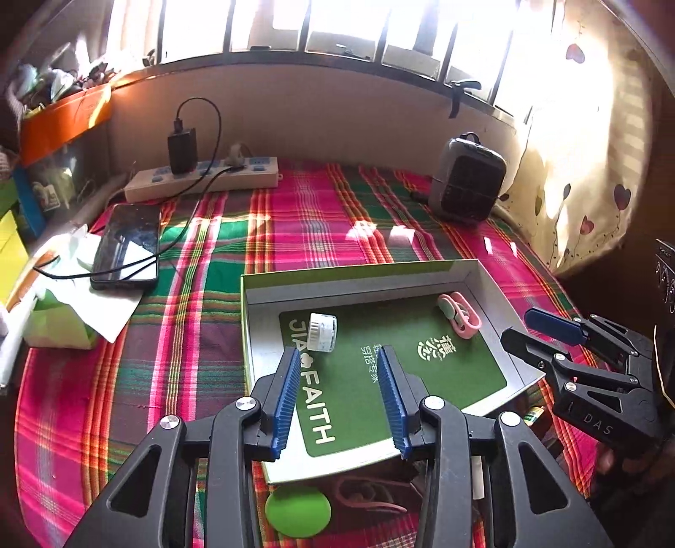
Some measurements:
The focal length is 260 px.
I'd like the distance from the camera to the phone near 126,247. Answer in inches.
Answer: around 8.2 in
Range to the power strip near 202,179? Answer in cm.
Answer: around 32.1 cm
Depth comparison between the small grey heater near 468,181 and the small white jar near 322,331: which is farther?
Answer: the small grey heater
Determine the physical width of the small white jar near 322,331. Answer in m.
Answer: around 0.020 m
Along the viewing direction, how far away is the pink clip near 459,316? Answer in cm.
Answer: around 22.3 cm
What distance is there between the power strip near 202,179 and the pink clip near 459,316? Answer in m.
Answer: around 0.374 m
